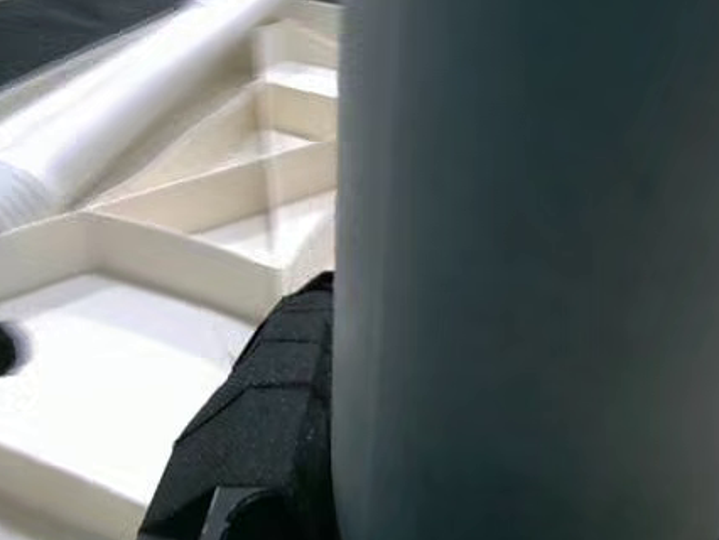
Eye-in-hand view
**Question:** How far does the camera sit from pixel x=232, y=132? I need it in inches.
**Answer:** Somewhere near 16.6 inches.

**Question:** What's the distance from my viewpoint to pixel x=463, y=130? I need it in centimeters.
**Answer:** Looks like 4.9 centimeters.

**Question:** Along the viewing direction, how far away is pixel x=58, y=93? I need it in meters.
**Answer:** 0.413 meters or so.

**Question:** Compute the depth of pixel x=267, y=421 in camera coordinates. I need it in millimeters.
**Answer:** Pixel x=267, y=421 sits about 67 millimeters away.

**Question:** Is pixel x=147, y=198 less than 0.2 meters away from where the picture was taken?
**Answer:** no

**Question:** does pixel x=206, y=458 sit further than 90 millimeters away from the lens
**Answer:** no

